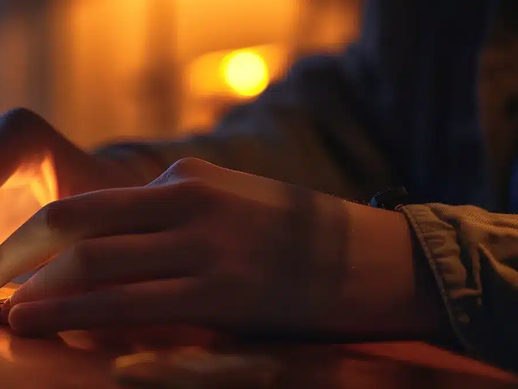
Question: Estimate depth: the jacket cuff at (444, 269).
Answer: 66.8 centimeters

